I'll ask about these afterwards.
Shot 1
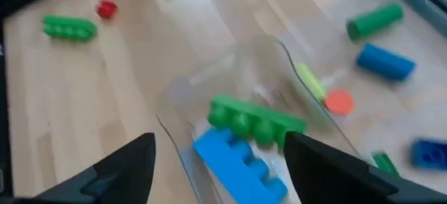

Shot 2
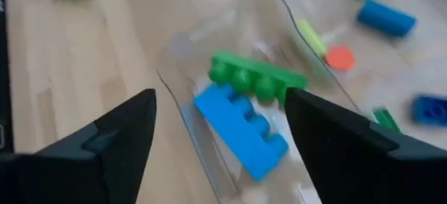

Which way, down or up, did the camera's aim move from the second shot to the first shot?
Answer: Up
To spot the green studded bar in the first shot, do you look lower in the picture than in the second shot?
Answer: Yes
